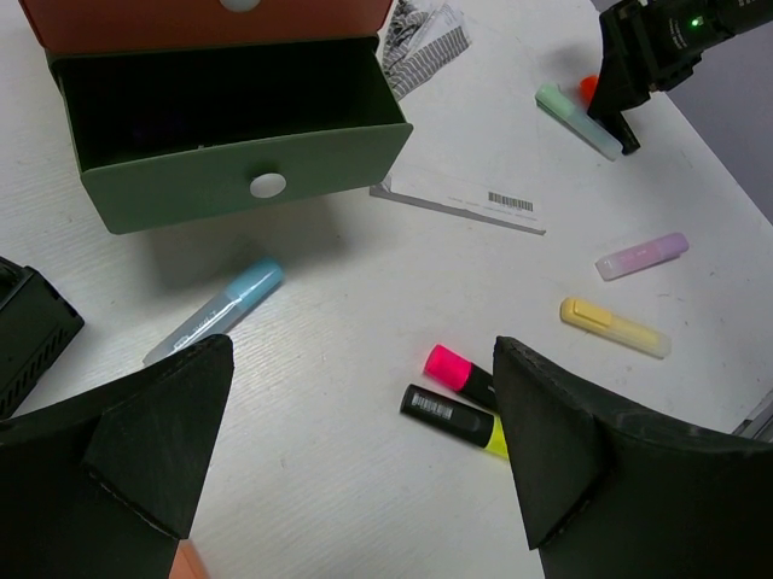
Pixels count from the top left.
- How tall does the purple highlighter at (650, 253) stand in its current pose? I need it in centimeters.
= 1.8
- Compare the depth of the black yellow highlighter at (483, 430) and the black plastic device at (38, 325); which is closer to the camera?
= black plastic device
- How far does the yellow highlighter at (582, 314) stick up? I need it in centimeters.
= 1.6
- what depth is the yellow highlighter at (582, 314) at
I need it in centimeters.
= 43.6
